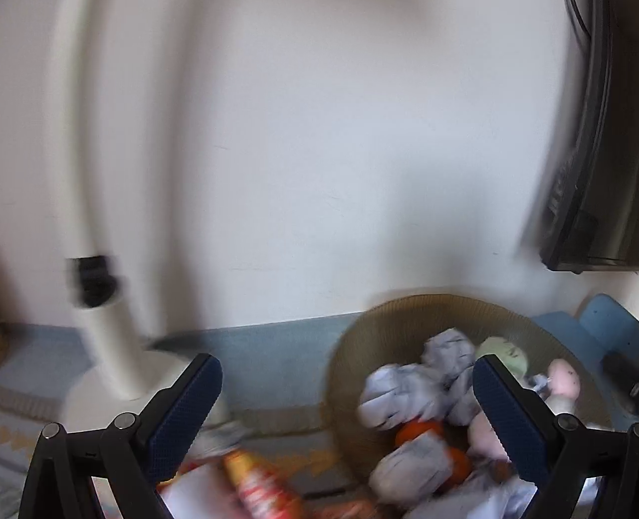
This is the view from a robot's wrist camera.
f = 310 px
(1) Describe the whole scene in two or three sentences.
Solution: Two black gripper jaws with dark blue pads reach in from the bottom of the view, with a round brownish basket holding crumpled paper and pink, orange and pale green items between and behind them. A white stand with a round base and an upright pole is on the left, near some colourful packets. A dark screen-like panel is at the upper right against a plain white wall.
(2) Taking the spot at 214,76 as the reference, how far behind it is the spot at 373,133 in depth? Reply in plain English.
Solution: Roughly 1.8 inches.
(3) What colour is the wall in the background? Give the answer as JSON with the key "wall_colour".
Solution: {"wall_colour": "white"}
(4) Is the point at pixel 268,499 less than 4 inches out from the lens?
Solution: No
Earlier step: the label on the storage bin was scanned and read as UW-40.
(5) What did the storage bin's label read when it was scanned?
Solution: The storage bin's label read UW-40.
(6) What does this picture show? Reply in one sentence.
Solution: A robot gripper's two open jaws are in front of a round basket of crumpled paper and other small items, with colourful packets at the lower left and a pale wall behind.
